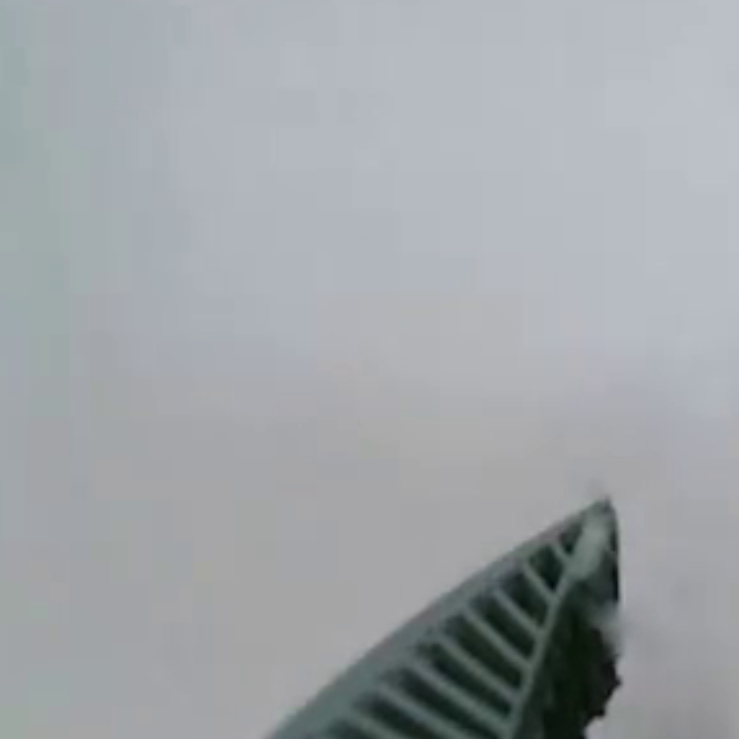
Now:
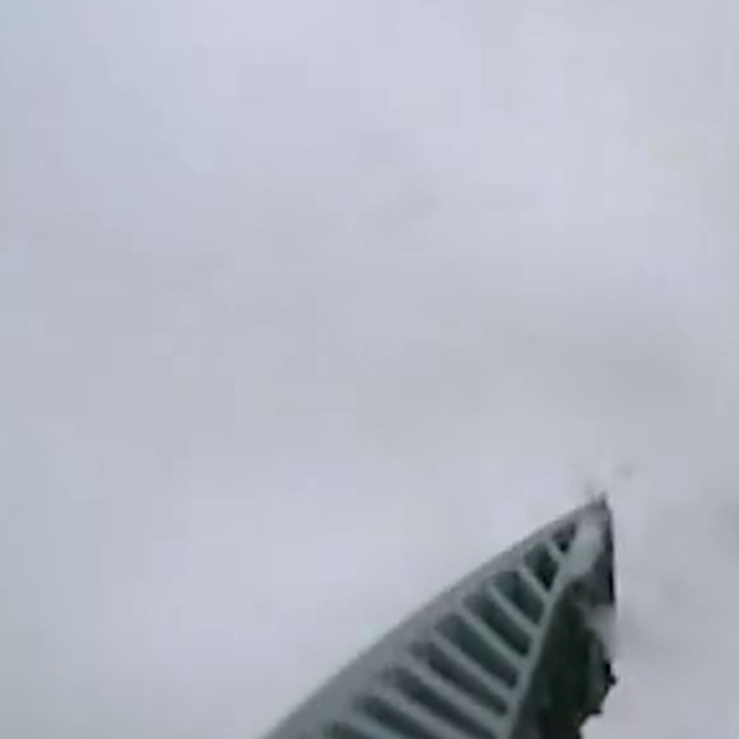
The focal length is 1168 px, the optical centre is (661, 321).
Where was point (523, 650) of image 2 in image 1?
on the gripper
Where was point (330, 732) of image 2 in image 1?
on the gripper
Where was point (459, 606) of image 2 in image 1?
on the gripper
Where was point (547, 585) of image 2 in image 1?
on the gripper
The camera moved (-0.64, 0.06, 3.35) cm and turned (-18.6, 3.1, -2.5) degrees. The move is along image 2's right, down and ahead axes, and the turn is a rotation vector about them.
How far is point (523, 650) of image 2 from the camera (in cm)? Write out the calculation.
Match in image 1: it moves with the camera, so can't triangulate
Estimated depth ≈ 11.0 cm
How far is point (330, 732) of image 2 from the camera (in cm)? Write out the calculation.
Match in image 1: it moves with the camera, so can't triangulate
Estimated depth ≈ 9.6 cm
